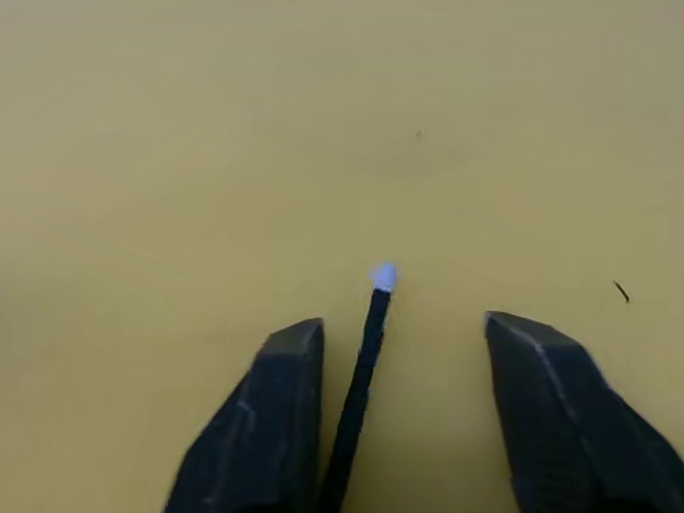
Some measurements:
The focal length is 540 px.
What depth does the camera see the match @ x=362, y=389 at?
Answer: 3.6 in.
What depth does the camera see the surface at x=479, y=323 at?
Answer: 4.1 in.
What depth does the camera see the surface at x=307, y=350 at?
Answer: 3.2 in.
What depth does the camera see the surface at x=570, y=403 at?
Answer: 2.6 in.
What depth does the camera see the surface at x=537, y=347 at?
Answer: 3.0 in.
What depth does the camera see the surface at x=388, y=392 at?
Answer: 3.7 in.
